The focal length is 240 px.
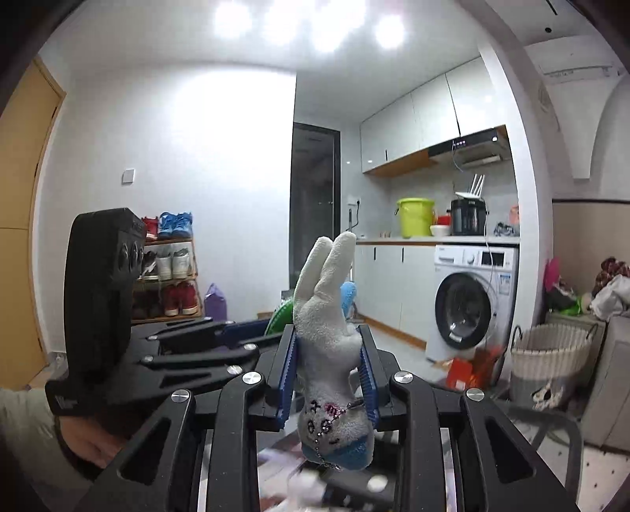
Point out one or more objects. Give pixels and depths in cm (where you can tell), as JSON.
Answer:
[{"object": "white plush bunny", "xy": [328, 342], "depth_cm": 10.4}, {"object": "white woven basket", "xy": [551, 350]}]

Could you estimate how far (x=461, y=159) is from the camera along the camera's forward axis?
1680mm

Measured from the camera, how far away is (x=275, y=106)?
1.521 m

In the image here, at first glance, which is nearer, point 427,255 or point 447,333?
point 447,333

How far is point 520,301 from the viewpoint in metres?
1.016

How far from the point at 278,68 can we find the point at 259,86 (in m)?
0.292

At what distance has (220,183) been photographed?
4.731 ft

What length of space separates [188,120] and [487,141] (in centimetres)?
215.0

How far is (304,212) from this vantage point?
2.472 metres

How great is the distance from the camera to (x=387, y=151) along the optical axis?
219.4 centimetres

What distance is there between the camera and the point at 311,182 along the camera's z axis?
2460 mm

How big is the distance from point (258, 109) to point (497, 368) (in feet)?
7.879

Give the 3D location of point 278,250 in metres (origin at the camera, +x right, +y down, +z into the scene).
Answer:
(-0.334, -0.154, 1.667)

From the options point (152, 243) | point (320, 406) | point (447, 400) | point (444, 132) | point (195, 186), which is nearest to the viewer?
point (447, 400)

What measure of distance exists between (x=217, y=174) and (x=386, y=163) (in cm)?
163.7

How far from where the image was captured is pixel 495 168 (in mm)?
1525

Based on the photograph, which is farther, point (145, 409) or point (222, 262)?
point (222, 262)

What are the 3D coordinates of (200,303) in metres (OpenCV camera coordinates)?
(-0.758, 0.182, 1.308)
